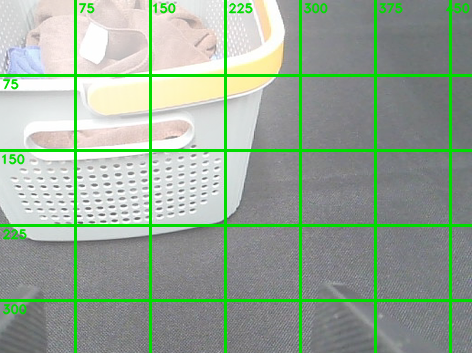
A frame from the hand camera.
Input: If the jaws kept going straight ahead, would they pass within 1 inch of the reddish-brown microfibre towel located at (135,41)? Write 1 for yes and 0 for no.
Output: 0
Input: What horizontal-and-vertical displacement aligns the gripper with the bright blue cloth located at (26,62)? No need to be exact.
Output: left 6 inches / up 1 inch
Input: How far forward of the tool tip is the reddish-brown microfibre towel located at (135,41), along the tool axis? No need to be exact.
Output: 15 inches
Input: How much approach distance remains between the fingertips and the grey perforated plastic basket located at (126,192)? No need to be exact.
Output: 10 inches
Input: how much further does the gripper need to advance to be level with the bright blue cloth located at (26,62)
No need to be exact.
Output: 16 inches
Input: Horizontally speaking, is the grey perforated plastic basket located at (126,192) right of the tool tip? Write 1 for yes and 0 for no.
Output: 0
